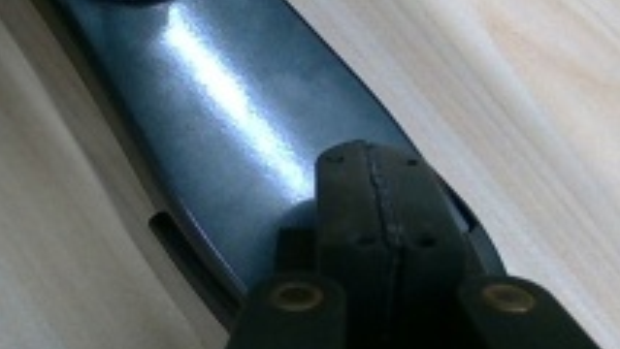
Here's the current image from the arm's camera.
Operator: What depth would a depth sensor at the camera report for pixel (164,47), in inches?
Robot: 4.7
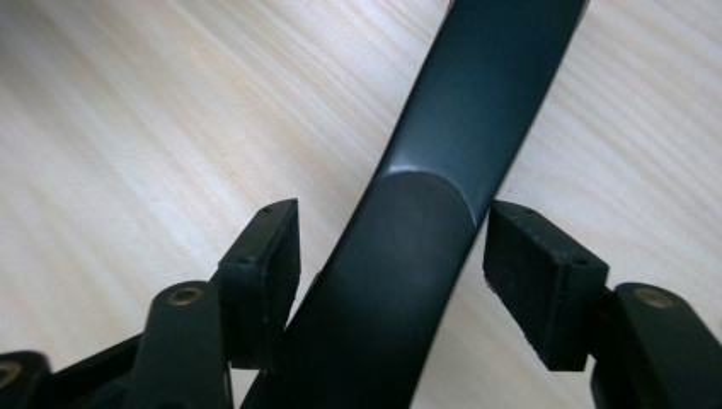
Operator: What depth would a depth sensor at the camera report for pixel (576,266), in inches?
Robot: 2.7
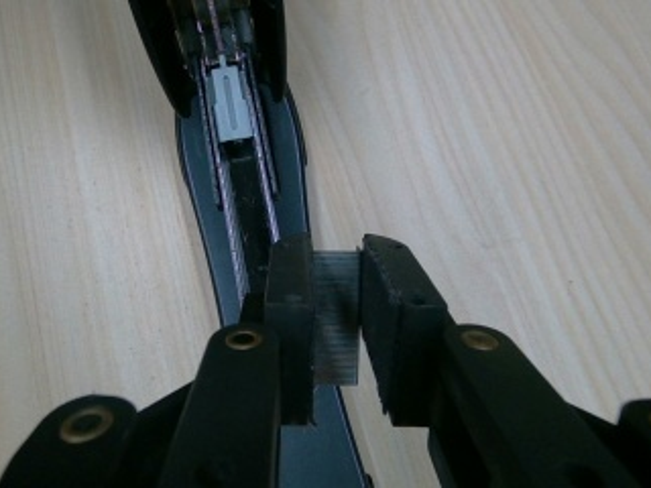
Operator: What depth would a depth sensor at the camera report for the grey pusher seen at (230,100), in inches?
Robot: 6.1
